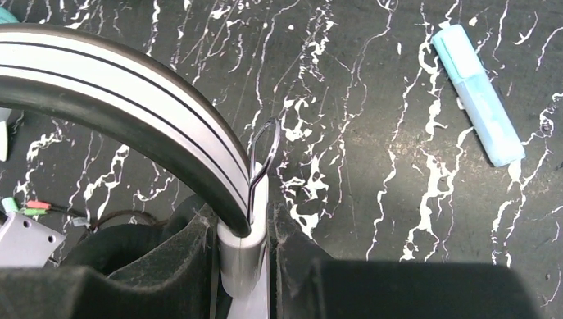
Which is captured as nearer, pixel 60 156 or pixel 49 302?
pixel 49 302

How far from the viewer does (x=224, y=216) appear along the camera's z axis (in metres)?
0.113

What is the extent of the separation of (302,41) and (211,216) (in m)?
0.261

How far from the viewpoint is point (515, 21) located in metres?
0.293

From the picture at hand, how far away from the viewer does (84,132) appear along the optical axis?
0.412m

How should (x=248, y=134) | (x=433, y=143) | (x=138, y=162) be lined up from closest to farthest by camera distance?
(x=433, y=143) < (x=248, y=134) < (x=138, y=162)

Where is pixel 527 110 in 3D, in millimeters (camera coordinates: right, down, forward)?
(192, -38, 287)

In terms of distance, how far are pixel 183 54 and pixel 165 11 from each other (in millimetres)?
57

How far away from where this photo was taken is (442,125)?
30.3 centimetres

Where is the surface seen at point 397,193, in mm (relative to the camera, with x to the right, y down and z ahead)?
(100, 29, 310)

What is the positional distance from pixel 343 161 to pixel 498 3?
0.581 feet

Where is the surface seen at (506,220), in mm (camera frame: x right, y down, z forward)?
(177, 48, 286)

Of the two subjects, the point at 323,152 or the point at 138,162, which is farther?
the point at 138,162

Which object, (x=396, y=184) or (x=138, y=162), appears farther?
(x=138, y=162)

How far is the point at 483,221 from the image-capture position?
0.953 feet

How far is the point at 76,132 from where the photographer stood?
1.366 feet

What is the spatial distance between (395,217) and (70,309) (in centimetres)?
30.0

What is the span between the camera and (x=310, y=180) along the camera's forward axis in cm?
33.2

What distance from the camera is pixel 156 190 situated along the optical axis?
37.9 centimetres

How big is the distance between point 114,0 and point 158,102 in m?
0.389

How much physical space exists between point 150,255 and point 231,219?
3.4cm

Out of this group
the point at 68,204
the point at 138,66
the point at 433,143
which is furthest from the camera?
the point at 68,204

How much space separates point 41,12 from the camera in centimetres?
44.3
